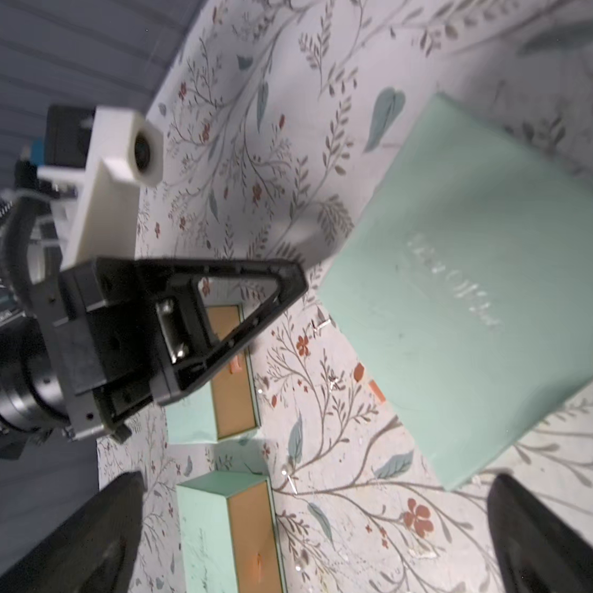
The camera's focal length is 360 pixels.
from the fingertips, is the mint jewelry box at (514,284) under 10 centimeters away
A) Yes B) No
A
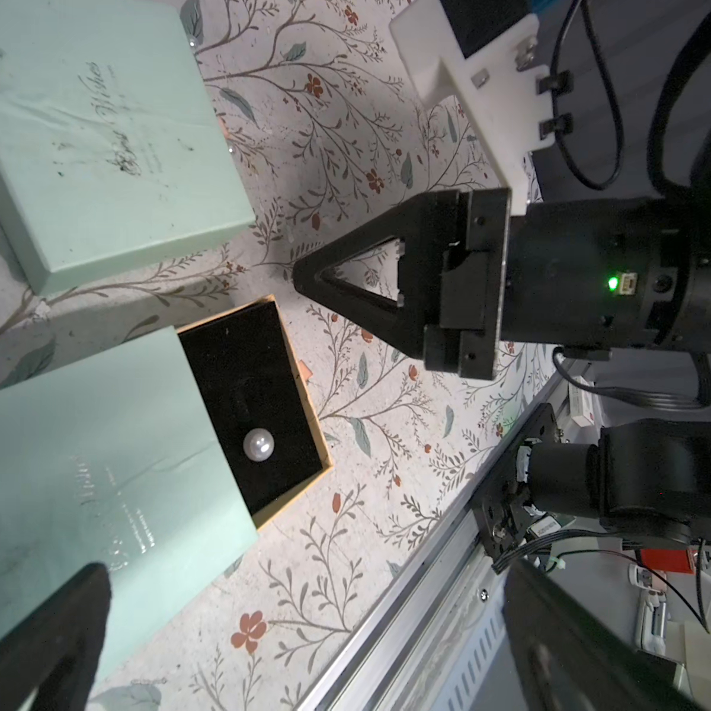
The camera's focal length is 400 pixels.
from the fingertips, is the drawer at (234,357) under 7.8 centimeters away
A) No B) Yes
A
